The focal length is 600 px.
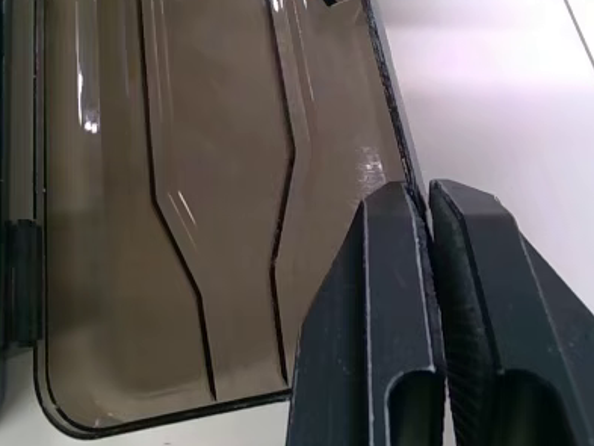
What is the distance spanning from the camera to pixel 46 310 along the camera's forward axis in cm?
13.5

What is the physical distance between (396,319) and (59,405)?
98 millimetres

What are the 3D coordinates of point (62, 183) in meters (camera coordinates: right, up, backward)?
(-0.054, 0.009, -0.141)

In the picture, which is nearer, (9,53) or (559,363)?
(559,363)

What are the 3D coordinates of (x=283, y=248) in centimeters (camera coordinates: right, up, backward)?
(-0.2, -0.5, -12.1)

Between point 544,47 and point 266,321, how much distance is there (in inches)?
6.59

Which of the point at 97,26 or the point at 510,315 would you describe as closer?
the point at 510,315

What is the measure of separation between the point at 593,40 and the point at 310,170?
0.16 m

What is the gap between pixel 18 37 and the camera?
150 millimetres

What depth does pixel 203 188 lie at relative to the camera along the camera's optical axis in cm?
12.9

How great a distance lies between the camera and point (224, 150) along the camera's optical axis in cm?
12.9

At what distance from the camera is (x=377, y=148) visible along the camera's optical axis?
114mm

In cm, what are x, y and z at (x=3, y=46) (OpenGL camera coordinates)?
(-7.3, 4.4, -14.9)

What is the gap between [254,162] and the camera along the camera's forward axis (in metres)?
0.13

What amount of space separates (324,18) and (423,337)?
0.09 m

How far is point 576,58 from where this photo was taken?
22.2 cm

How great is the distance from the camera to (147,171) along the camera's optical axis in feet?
0.45

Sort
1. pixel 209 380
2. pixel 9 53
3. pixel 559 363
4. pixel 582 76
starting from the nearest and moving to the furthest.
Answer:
1. pixel 559 363
2. pixel 209 380
3. pixel 9 53
4. pixel 582 76

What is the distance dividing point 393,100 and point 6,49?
0.10m

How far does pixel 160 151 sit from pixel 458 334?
0.09m

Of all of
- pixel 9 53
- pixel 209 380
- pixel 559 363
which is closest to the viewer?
pixel 559 363

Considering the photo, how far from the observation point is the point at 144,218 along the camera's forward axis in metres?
0.13
